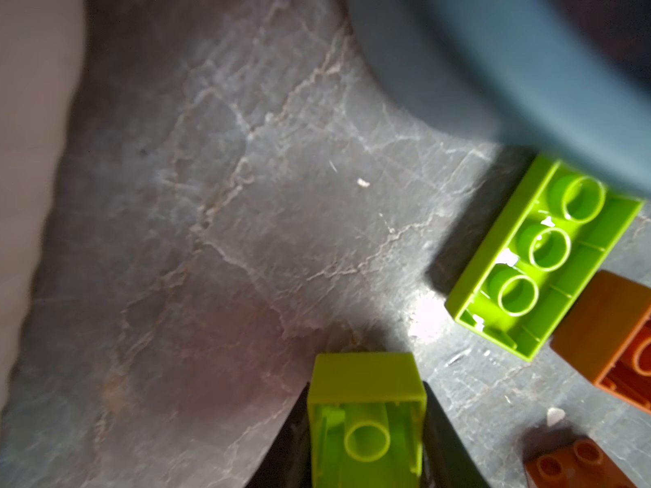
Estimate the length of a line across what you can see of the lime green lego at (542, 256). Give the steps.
Real span ≈ 3.5 cm
Opposite edges: (493, 225), (586, 284)
Span in the image = √((586 - 493)² + (284 - 225)²) = 110 px
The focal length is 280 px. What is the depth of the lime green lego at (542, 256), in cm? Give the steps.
Depth = focal length · real span / span in the image = 280 · 3.5 / 110 = 8.9 cm
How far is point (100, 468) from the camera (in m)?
0.101
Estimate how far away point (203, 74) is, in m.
0.075
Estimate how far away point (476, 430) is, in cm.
11.4
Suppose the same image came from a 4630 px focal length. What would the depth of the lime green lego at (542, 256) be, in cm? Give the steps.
Depth = focal length · real span / span in the image = 4630 · 3.5 / 110 = 147.3 cm
